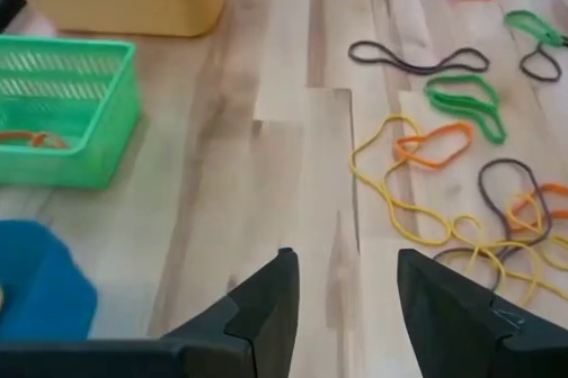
If one arm comes in from the left edge of the photo and another from the right, which arm is nearer to the blue basket @ x=11, y=252, right or left?
A) right
B) left

B)

To centre the green basket @ x=38, y=84 in a zoomed-in view, which direction should the image itself be dragged, right or left?
A) left
B) right

B)

